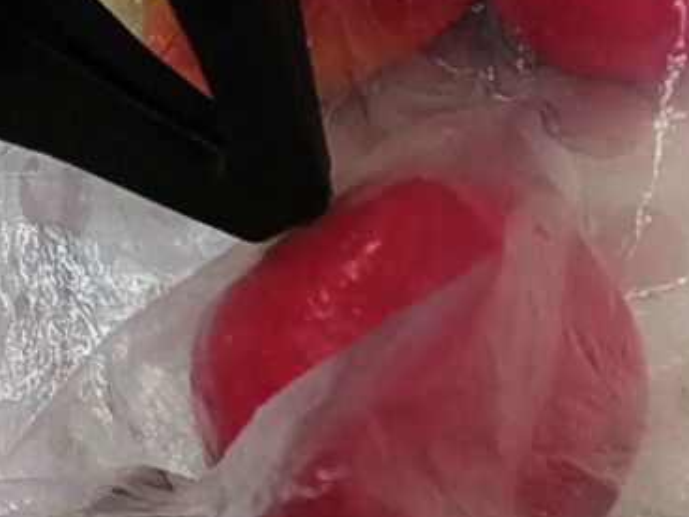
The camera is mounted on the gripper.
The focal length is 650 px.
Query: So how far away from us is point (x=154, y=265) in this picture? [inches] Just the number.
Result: 6.7
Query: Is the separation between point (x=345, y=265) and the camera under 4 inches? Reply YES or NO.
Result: YES
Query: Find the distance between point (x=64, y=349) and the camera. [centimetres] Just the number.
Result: 16.5
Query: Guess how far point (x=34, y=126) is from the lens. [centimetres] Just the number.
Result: 7.5
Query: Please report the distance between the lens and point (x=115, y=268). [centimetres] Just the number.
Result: 17.1
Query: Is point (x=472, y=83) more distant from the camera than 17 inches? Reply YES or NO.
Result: NO
